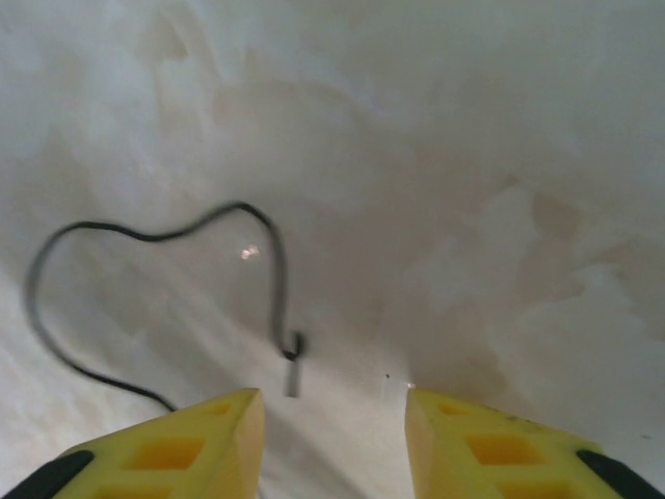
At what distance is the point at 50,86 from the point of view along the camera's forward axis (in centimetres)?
11.5

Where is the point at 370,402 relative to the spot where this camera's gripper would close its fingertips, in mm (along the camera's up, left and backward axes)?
(-2, -9, -9)

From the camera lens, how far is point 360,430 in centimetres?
10.5

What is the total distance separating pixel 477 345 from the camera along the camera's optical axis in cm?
8.9

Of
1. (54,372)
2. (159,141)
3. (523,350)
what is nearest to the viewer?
(523,350)

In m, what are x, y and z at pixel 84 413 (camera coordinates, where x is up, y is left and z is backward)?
(-0.057, 0.089, -0.145)

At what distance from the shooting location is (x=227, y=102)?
0.317 feet

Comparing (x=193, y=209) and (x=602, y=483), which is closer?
(x=602, y=483)

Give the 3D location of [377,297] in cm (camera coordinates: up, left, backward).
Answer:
(-1.0, -1.0, -9.5)

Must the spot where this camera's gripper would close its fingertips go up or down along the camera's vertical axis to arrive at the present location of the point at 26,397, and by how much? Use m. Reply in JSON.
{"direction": "down", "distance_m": 0.020}

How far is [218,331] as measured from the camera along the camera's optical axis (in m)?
0.114

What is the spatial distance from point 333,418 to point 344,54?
8.8cm

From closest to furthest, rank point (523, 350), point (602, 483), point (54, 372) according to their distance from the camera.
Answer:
point (602, 483), point (523, 350), point (54, 372)

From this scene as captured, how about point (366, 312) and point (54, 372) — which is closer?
point (366, 312)

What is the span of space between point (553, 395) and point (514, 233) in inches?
1.42

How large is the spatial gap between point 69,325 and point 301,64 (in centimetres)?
11.5

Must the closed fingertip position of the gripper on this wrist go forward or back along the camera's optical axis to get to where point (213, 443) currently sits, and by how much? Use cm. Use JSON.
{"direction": "back", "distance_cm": 2.5}

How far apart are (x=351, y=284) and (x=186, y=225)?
48 millimetres

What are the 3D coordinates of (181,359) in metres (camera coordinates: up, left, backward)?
(-0.031, 0.045, -0.122)

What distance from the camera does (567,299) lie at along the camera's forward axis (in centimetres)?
8.1

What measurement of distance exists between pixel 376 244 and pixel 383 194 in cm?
1.1

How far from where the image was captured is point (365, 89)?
3.35 inches

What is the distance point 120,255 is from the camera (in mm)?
121

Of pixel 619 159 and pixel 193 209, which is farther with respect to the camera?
pixel 193 209

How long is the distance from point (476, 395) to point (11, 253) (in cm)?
15.3

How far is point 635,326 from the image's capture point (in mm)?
78

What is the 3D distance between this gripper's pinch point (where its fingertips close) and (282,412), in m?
0.026
